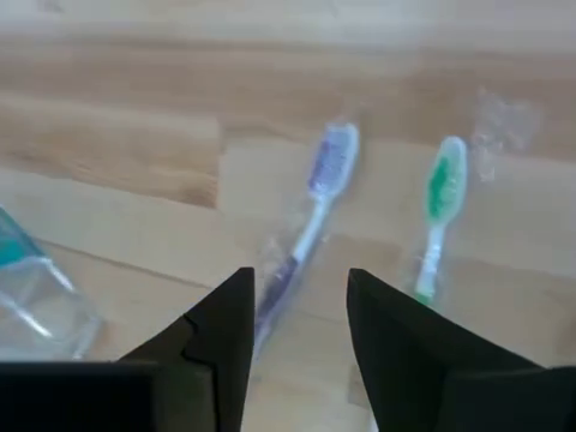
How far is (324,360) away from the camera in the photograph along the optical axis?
20.1 cm

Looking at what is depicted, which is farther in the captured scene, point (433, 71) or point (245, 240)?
point (245, 240)

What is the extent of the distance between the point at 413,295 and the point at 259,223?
0.263 feet

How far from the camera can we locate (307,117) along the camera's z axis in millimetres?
179

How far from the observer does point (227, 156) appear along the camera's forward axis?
0.20 meters

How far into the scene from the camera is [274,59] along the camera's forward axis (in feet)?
0.59

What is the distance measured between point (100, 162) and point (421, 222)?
182 millimetres

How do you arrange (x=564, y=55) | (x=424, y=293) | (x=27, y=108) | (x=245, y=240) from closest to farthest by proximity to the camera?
(x=564, y=55)
(x=424, y=293)
(x=245, y=240)
(x=27, y=108)

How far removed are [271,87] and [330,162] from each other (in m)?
0.04

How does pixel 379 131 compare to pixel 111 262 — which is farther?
pixel 111 262

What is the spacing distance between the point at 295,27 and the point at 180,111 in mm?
72

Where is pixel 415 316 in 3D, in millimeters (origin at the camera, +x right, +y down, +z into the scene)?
(24, 19, 76)

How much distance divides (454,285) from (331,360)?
72 mm

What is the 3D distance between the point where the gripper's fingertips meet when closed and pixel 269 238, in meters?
0.09

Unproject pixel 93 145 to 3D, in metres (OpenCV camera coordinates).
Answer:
(-0.117, -0.042, 0.226)

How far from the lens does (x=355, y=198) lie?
17.9 centimetres

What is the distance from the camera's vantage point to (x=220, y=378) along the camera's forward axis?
63 millimetres

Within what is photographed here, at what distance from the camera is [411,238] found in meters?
0.17

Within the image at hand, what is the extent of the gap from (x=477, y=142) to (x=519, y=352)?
3.54 inches

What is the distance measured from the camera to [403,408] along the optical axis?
0.237 feet

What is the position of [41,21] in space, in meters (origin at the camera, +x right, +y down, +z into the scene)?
(-0.146, -0.116, 0.221)

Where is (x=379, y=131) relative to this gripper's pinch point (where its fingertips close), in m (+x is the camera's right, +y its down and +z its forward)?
(0.035, -0.055, 0.060)

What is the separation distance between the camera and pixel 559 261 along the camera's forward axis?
15.7 centimetres

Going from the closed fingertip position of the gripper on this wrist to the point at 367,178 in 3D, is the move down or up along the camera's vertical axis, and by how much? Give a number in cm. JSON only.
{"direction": "up", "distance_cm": 3.6}

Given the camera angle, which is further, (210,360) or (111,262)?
(111,262)

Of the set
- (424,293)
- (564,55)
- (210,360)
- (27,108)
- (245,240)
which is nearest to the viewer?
(210,360)

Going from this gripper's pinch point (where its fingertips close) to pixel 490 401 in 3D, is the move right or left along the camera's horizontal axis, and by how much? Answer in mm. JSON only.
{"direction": "right", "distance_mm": 21}
